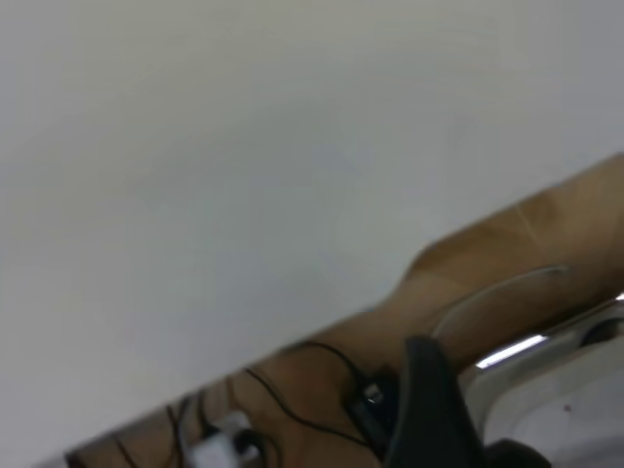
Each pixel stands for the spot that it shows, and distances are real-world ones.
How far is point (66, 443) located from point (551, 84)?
1.557 ft

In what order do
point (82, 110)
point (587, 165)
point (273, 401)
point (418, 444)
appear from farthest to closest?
point (273, 401), point (82, 110), point (587, 165), point (418, 444)

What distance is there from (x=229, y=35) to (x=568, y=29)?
0.905ft

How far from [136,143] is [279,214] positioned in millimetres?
134

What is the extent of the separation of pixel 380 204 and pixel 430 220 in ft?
0.136

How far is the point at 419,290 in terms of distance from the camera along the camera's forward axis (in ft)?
4.173

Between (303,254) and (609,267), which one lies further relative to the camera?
(609,267)

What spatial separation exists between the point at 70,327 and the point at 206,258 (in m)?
0.121

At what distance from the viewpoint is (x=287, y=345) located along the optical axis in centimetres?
46.9

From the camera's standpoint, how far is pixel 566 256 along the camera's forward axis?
1.293 meters

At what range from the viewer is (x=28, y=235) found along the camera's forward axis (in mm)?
496

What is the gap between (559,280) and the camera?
4.224ft

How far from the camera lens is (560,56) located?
0.481 m

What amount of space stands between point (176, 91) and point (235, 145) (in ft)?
0.227

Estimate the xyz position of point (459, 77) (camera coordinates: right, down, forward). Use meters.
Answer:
(0.114, -0.133, 0.486)

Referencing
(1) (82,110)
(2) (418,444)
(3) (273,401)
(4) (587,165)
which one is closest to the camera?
(2) (418,444)

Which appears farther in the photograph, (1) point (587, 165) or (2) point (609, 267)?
(2) point (609, 267)

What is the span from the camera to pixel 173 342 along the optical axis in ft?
1.559

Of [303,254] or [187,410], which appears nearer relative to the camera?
[303,254]

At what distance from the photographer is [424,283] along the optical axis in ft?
4.182

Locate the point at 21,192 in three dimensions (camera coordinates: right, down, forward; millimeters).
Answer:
(-246, -40, 501)

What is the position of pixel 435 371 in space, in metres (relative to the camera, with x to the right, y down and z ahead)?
(0.021, 0.024, 0.108)

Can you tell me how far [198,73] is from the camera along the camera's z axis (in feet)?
1.651
